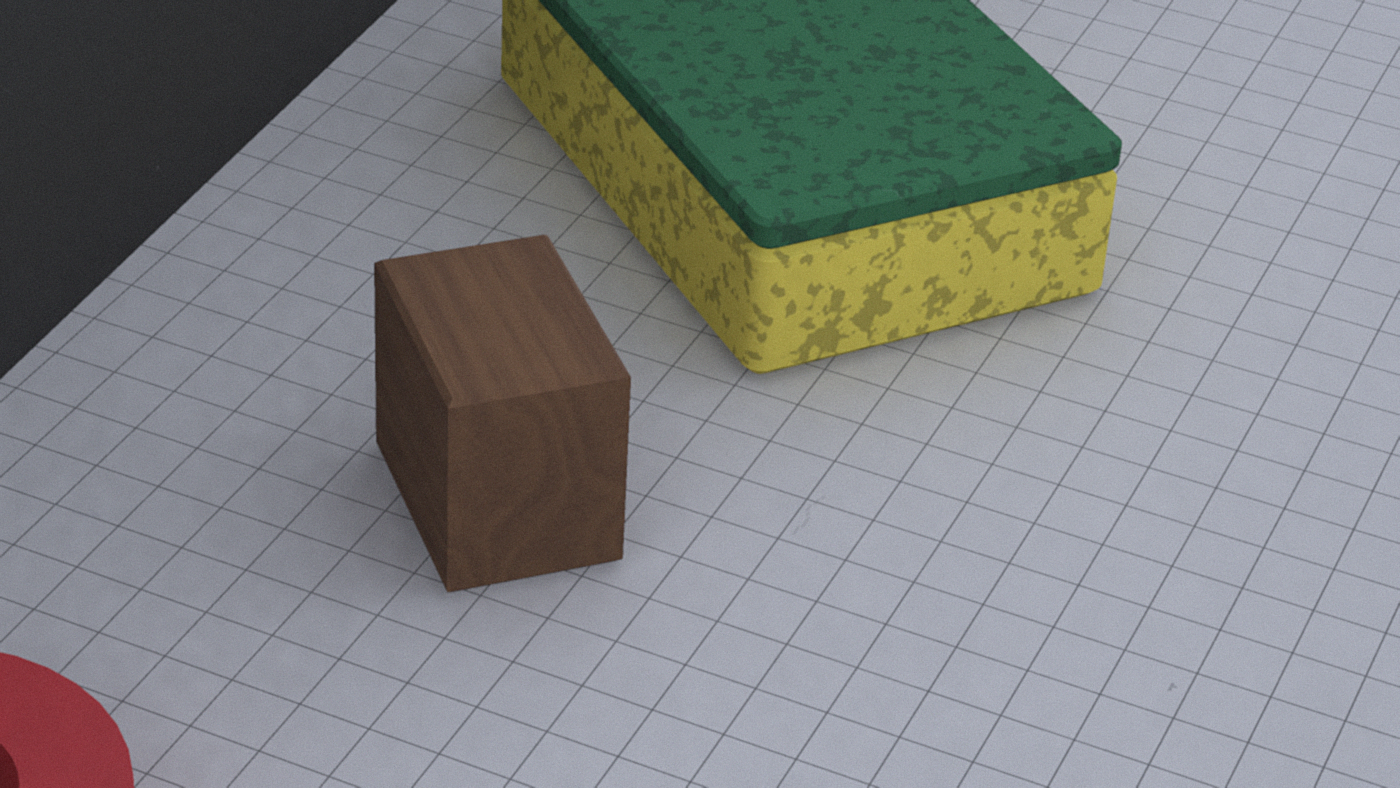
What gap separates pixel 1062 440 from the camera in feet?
1.82

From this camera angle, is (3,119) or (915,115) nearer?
(3,119)

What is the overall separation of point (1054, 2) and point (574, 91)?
123mm

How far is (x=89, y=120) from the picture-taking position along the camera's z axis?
22.01 inches

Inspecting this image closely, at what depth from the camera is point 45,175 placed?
550 mm

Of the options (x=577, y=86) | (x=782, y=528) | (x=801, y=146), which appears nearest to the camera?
(x=782, y=528)

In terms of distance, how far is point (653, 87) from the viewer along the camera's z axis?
0.58 m

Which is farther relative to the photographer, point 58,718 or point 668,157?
point 668,157

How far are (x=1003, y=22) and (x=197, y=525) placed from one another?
0.23 meters

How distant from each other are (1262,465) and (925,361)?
61 mm

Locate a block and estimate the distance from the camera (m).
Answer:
[500, 411], 0.496 m

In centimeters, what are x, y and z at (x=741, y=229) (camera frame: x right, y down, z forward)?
(0.7, -2.8, 55.2)

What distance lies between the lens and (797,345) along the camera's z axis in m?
0.56

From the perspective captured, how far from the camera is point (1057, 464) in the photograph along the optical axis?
0.55 m

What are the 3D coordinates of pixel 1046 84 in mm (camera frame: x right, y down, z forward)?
(62, -55, 587)

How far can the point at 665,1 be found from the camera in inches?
23.80

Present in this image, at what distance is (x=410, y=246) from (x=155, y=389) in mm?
61

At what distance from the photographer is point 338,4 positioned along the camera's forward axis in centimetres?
64.0
